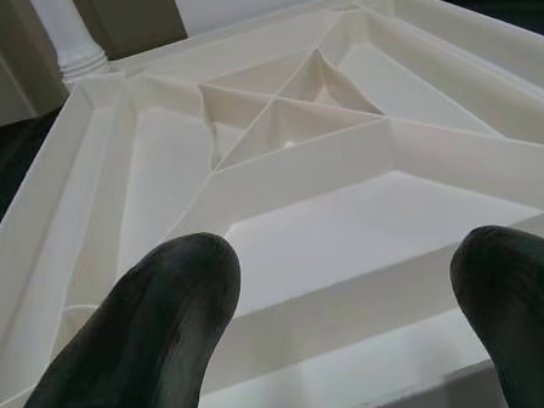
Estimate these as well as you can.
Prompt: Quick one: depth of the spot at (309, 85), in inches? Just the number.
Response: 13.5

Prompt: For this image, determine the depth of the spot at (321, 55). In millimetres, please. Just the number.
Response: 347

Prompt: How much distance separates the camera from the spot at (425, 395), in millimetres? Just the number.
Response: 121

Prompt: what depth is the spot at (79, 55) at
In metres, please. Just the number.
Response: 0.486

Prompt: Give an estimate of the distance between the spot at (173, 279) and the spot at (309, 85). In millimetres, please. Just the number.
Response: 284

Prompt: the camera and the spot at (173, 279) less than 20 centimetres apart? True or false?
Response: True.

